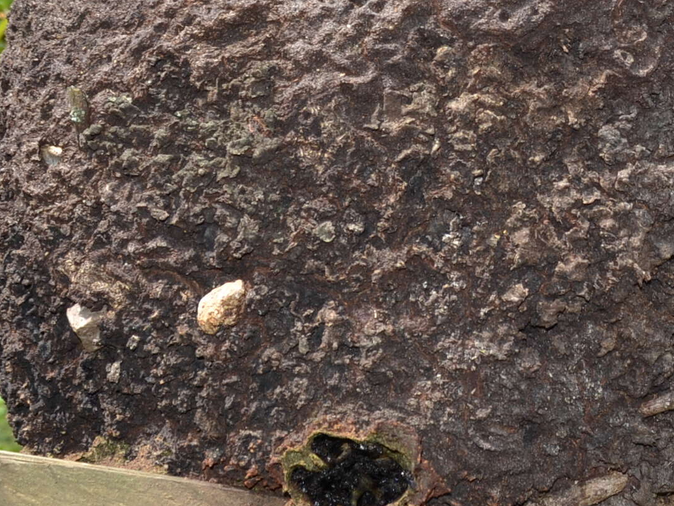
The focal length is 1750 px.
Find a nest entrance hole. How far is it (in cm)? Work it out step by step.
Location: (350, 476)
Edge pixels: (287, 475), (412, 478)
Span in the image = sqrt((412 - 287)**2 + (478 - 475)**2) = 125 px
True span ~ 5.0 cm
Depth = focal length * true span / span in the image = 1750 * 5.0 / 125 = 70.0 cm
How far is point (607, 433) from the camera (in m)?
0.702
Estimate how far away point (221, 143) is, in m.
0.697
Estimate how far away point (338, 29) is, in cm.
68.9
